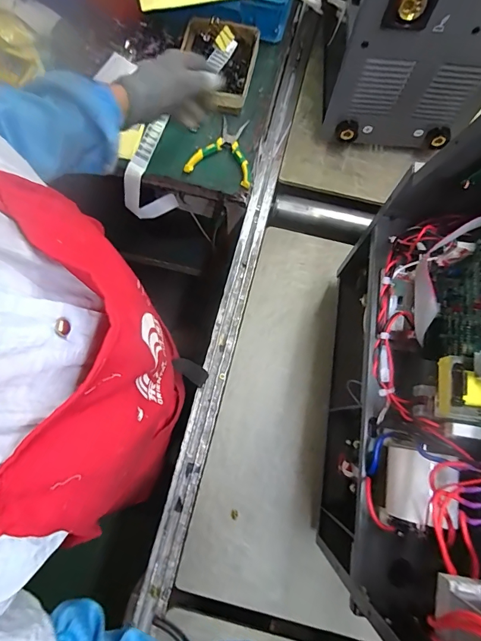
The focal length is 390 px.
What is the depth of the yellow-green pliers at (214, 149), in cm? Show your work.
Edges: (246, 121), (246, 191)
True size across the line of sight ≈ 12.8 cm
Size in pixels = 191 − 121 = 70 px
Distance from the camera = focal length × true size ÷ size in pixels = 390 × 12.8 ÷ 70 = 71.3 cm
